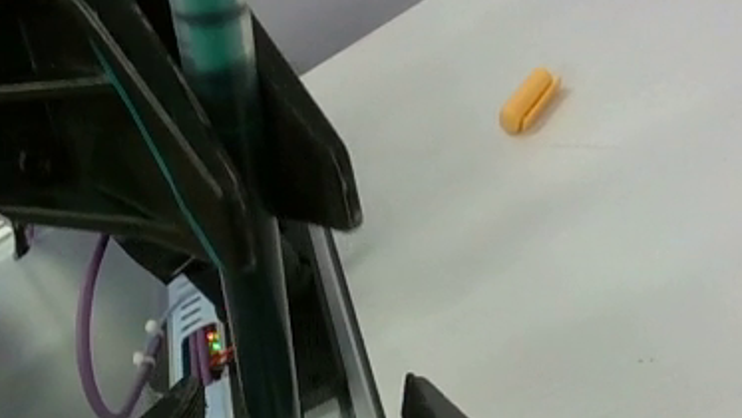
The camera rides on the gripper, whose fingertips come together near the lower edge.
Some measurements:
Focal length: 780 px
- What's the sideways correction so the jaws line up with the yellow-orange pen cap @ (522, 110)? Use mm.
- 133 millimetres right
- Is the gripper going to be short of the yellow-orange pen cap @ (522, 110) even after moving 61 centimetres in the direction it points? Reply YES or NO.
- NO
